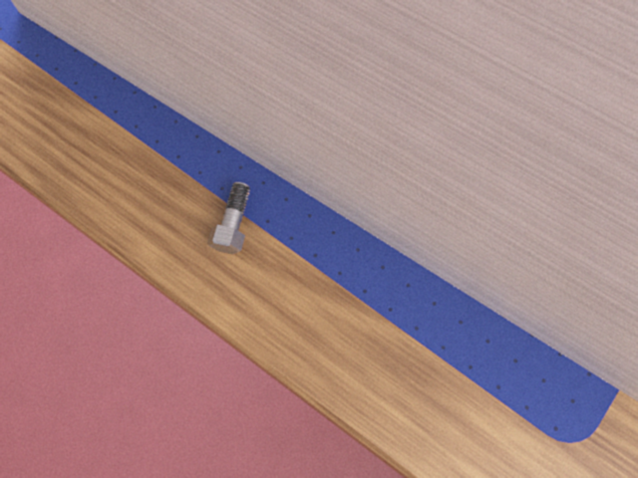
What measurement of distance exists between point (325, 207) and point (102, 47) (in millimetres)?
120

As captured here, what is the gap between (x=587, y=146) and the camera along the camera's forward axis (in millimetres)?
131

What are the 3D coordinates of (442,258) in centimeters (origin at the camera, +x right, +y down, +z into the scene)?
(4.7, 0.7, 23.3)

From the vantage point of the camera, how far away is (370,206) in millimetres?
233

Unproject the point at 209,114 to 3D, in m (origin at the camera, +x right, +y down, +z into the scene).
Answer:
(-0.045, -0.052, 0.255)

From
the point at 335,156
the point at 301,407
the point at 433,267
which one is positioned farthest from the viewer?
the point at 301,407

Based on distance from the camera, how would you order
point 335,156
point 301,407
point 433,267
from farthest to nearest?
point 301,407
point 433,267
point 335,156

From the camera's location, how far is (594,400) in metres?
0.234

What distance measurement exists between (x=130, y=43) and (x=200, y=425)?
2.501 ft

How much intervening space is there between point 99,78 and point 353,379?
0.589 feet

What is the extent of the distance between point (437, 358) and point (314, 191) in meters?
0.084

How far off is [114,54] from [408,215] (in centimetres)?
14.7

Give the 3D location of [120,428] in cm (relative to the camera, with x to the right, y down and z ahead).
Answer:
(-29.5, 28.2, 91.0)

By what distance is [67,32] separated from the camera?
10.96 inches

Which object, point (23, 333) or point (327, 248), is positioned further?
point (23, 333)

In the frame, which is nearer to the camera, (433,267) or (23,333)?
(433,267)

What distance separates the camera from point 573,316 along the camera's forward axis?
20.5 cm

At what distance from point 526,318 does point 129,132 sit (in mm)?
187

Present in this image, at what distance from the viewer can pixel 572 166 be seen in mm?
140

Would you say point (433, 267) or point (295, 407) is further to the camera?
point (295, 407)

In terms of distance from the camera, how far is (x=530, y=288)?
0.681ft

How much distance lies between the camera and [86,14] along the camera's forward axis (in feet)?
0.805

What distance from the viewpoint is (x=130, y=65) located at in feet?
0.867
